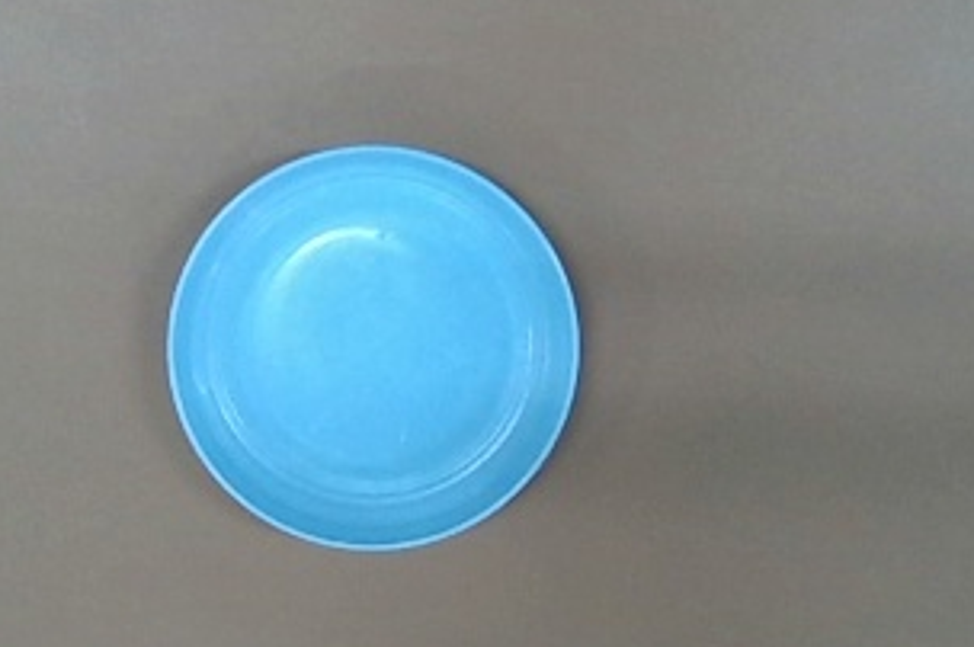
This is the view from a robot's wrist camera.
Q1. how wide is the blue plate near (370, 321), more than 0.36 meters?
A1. nope

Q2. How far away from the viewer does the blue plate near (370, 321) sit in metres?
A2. 0.624 meters

